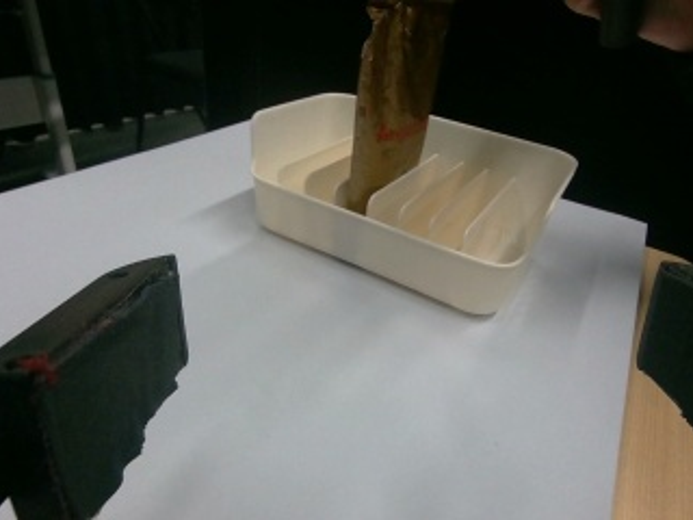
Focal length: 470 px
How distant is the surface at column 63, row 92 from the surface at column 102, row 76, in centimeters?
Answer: 18.3
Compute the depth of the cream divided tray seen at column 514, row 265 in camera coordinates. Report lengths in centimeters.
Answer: 29.4
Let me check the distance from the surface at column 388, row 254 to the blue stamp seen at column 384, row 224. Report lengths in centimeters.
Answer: Can't see any blue stamp.
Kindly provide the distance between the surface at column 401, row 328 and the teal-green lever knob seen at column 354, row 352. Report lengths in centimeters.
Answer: Can't see any teal-green lever knob.
